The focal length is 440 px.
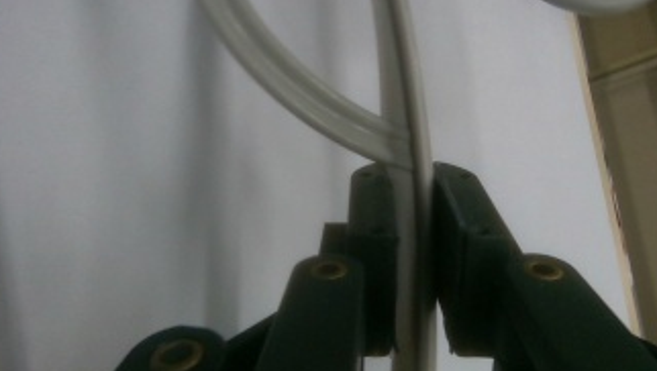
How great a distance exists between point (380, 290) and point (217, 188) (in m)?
0.070

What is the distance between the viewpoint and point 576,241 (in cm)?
29.9

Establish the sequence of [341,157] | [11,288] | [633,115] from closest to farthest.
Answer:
[11,288] < [341,157] < [633,115]

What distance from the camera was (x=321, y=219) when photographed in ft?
0.506

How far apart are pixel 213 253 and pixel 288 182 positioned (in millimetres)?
35

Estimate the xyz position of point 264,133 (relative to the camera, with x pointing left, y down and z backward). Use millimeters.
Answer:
(20, -17, -145)

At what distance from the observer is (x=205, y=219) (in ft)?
0.418

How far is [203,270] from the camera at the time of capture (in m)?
0.124

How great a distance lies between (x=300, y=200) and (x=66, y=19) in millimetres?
81

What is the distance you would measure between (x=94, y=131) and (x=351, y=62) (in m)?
0.101

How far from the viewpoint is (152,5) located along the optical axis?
0.422 feet

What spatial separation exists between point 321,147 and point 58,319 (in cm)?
9.1

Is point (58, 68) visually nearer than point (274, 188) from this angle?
Yes

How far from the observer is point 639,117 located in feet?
3.948

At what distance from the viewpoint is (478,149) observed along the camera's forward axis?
23.2cm

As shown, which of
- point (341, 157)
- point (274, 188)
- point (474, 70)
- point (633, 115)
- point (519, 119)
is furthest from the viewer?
point (633, 115)

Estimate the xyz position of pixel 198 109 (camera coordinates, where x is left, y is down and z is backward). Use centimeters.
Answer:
(3.7, -2.2, -13.2)

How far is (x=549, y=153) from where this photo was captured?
297 mm

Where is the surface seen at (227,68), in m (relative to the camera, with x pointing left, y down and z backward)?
(0.031, -0.037, -0.140)

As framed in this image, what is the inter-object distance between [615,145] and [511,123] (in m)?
1.251

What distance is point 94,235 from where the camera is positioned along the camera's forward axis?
0.109 m

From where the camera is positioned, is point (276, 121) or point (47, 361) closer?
point (47, 361)

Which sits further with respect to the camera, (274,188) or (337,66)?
(337,66)
